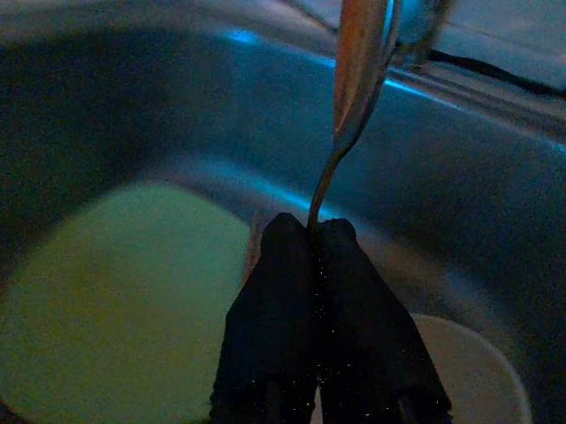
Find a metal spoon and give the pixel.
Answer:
[358, 71]

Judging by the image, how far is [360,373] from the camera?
0.191 ft

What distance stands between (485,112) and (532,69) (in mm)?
97

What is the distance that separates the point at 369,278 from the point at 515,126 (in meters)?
0.296

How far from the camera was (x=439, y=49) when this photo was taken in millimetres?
360

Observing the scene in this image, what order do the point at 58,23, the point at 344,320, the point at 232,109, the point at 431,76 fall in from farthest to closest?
1. the point at 232,109
2. the point at 431,76
3. the point at 58,23
4. the point at 344,320

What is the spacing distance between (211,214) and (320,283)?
321mm

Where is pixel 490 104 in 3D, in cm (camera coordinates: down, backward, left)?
(-8.6, -30.3, -17.5)

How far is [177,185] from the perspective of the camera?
1.301 ft

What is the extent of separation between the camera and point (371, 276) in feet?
0.236

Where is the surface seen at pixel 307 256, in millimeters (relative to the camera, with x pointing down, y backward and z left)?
(12, -79, -5)

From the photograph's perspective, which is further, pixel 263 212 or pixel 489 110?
pixel 263 212

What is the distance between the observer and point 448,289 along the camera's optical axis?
35.9 centimetres

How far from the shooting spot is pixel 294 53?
34.1 centimetres

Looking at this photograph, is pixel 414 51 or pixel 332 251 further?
pixel 414 51

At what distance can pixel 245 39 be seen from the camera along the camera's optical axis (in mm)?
345

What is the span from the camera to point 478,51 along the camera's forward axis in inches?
13.96

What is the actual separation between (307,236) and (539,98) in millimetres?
368
